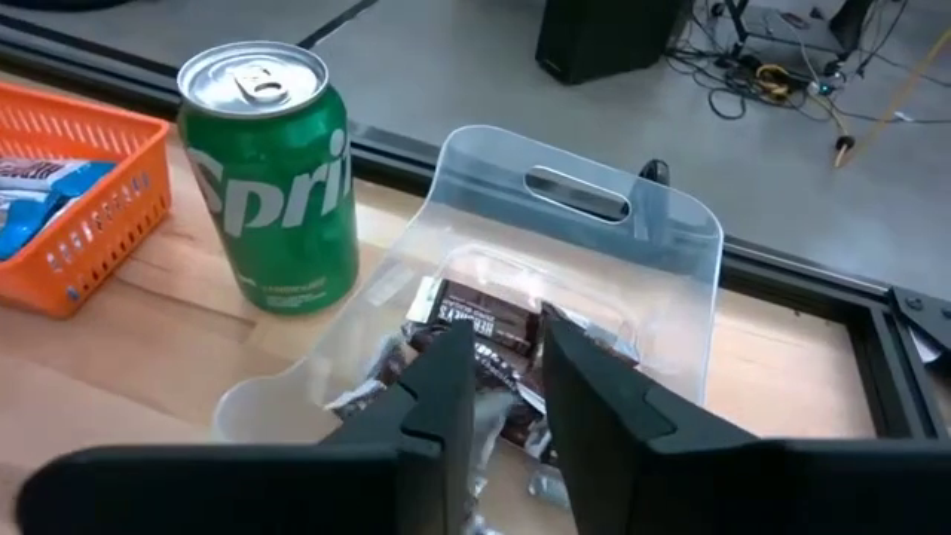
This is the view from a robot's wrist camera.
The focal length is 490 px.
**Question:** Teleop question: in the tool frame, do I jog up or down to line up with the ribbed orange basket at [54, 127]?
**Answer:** Move up.

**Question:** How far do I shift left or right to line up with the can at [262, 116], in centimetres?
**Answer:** Should be 8.5 centimetres to the left.

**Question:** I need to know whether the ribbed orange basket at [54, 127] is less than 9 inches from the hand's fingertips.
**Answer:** no

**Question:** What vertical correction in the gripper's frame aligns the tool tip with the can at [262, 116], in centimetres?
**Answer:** It's 4.5 centimetres up in the gripper's frame.

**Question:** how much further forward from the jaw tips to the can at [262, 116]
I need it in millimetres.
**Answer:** 82 millimetres or so.

